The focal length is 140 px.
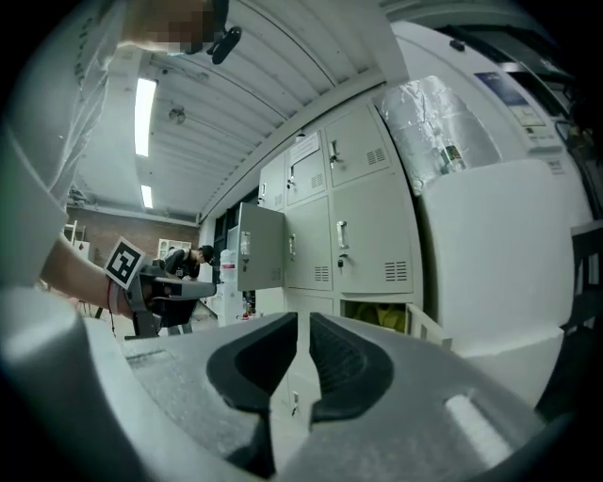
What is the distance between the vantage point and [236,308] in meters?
1.781

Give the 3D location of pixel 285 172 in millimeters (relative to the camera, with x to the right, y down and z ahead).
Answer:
(-100, -448, 861)

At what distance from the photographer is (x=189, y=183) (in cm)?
262.3

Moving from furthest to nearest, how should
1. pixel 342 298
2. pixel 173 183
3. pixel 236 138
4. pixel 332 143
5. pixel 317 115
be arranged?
1. pixel 173 183
2. pixel 236 138
3. pixel 317 115
4. pixel 332 143
5. pixel 342 298

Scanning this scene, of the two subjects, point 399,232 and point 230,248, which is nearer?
point 399,232

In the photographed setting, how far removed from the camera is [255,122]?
1561 millimetres

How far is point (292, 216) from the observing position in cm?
76.7

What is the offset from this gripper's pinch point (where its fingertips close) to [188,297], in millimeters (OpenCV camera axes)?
(-173, 36, 79)

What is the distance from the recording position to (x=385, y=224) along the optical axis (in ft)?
1.473

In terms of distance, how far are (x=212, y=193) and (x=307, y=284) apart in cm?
378.7

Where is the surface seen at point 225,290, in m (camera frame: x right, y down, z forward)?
(-1.009, 0.641, 1.718)

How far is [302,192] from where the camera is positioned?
73.8 cm

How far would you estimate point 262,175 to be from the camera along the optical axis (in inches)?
41.81

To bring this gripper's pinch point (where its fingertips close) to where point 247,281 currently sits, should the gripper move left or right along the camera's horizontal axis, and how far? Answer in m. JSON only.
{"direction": "left", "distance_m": 0.240}

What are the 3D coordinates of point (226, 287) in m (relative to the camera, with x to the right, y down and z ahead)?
(-1.000, 0.606, 1.733)

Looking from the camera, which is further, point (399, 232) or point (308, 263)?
point (308, 263)

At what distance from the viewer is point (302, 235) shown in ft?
2.300

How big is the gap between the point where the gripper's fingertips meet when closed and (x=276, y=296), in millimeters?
731

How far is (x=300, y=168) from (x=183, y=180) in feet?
10.683

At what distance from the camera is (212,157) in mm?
2066

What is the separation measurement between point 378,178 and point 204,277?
4650 millimetres

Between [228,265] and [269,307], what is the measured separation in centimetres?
134.2

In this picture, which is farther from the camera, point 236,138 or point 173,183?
point 173,183

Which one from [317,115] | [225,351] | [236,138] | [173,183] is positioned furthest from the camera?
[173,183]

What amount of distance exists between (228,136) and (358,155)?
7.066 feet

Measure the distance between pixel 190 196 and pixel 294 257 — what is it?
4051 millimetres

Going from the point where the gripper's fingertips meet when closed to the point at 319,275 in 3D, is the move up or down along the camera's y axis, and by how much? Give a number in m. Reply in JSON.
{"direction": "down", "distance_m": 0.092}
